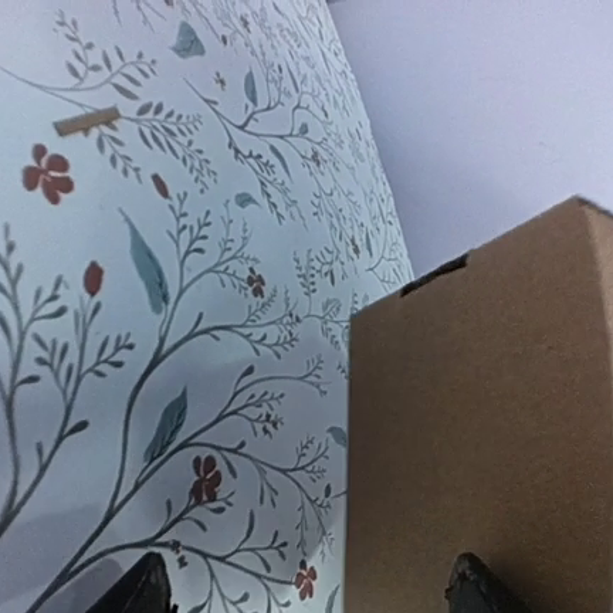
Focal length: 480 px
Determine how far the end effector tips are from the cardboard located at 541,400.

~0.061 m

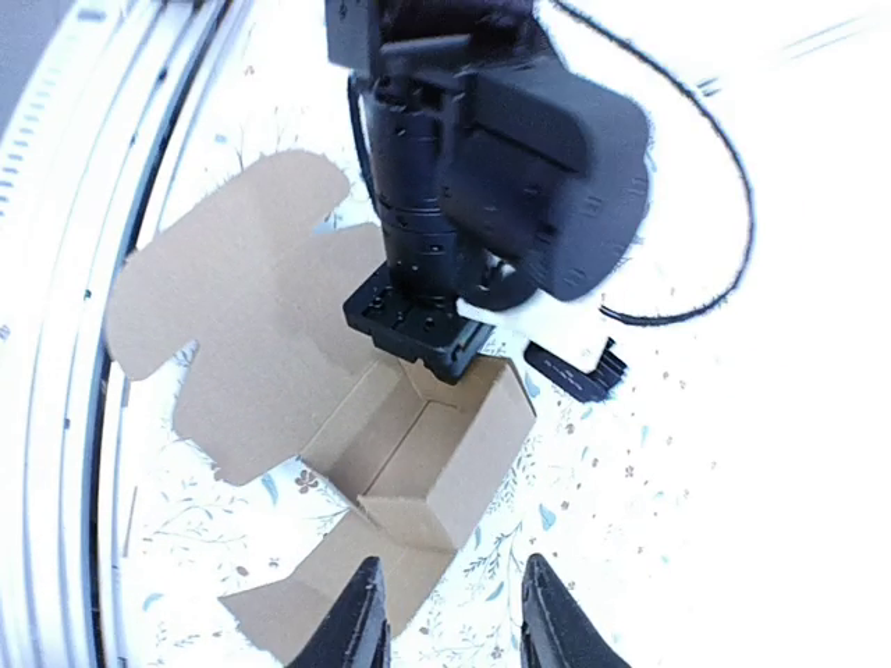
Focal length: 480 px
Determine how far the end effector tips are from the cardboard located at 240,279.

~0.223 m

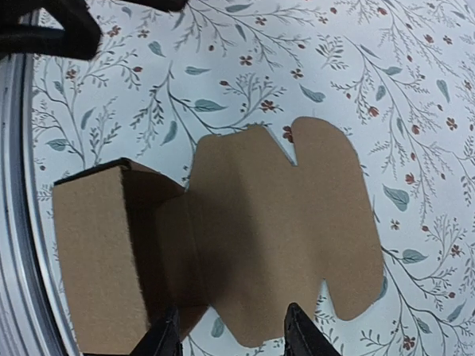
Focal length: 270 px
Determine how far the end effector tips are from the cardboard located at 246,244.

~0.135 m

